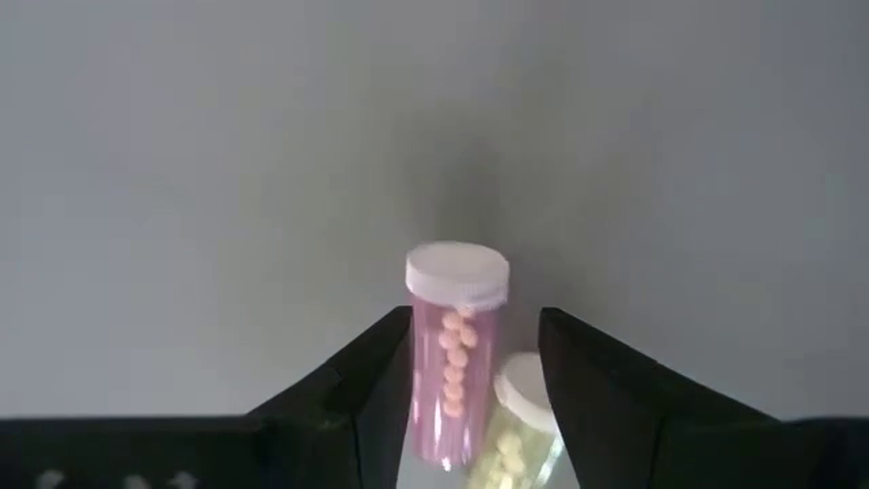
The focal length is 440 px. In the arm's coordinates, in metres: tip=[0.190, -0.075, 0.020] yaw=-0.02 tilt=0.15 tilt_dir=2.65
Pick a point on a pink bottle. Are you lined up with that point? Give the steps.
Pink bottle: at (456, 361)
Going straight down, the gripper lands at: (479, 320)
Gap right in the image ≈ -0.007 m
Gap up in the image ≈ -0.012 m
Image right, in the arm's axes = (cos(yaw), sin(yaw)) = (cos(-0.02), sin(-0.02)) = (1.000, -0.020)
Image up, in the arm's axes = (-sin(yaw), cos(yaw)) = (0.020, 1.000)
Move = gap right × image right + gap up × image up = -0.007 × (1.000, -0.020) + (-0.012) × (0.020, 1.000) = (-0.007, -0.012) m
New position = tip + move = (0.190, -0.075) + (-0.007, -0.012) = (0.183, -0.087) m
Distance to move = √((-0.007)² + (-0.012)²) = 0.014 m
Lined up (within 0.02 m)? 0.014 < 0.02, so yes
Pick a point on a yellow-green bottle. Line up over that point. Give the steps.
Yellow-green bottle: at (509, 428)
Going straight down, the gripper lands at: (479, 320)
Gap right in the image ≈ 0.009 m
Gap up in the image ≈ -0.036 m
Image right, in the arm's axes = (cos(yaw), sin(yaw)) = (cos(-0.02), sin(-0.02)) = (1.000, -0.020)
Image up, in the arm's axes = (-sin(yaw), cos(yaw)) = (0.020, 1.000)
Move = gap right × image right + gap up × image up = 0.009 × (1.000, -0.020) + (-0.036) × (0.020, 1.000) = (0.008, -0.036) m
New position = tip + move = (0.190, -0.075) + (0.008, -0.036) = (0.198, -0.111) m
Distance to move = √(0.008² + (-0.036)²) = 0.037 m
Lined up already (within 0.02 m)? 0.037 ≥ 0.02, so no
